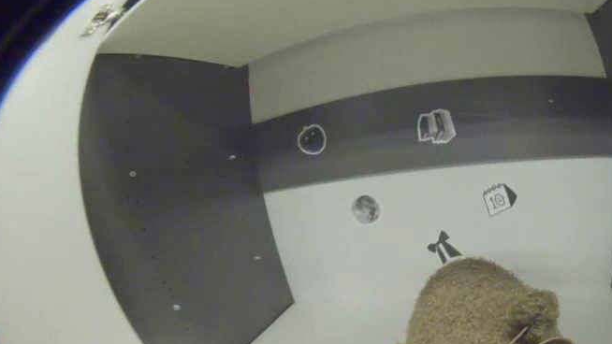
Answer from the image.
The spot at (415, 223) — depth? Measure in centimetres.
33.5
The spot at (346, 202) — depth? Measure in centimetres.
37.6
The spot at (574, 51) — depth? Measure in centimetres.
22.2
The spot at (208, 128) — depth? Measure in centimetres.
37.3
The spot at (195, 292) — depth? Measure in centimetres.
29.7
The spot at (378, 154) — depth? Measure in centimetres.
35.2
